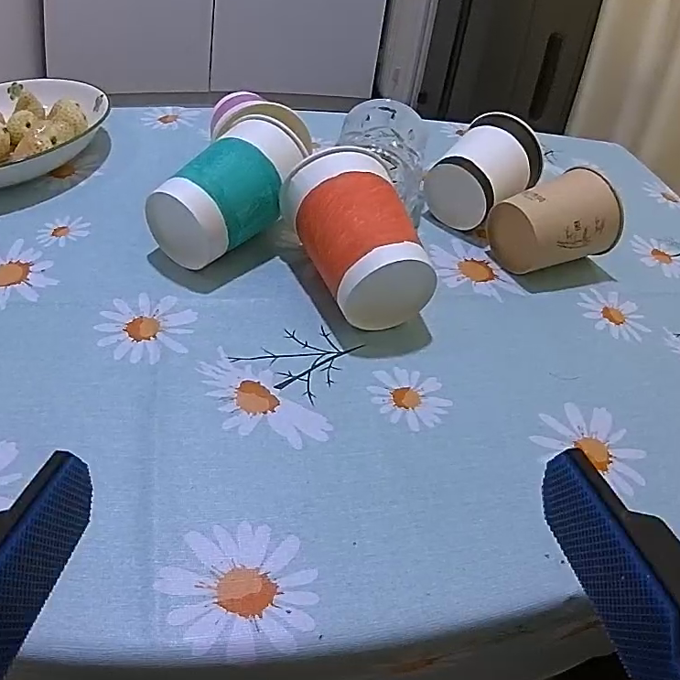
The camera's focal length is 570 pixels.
Sliding the teal-banded cup near <223, 198> away from the brown paper cup near <569, 219>? Push it left or right, as the camera sees it? -> Left
Suppose the teal-banded cup near <223, 198> is pushed on its right side, camera view. Does it slide toward the brown paper cup near <569, 219>? -> No
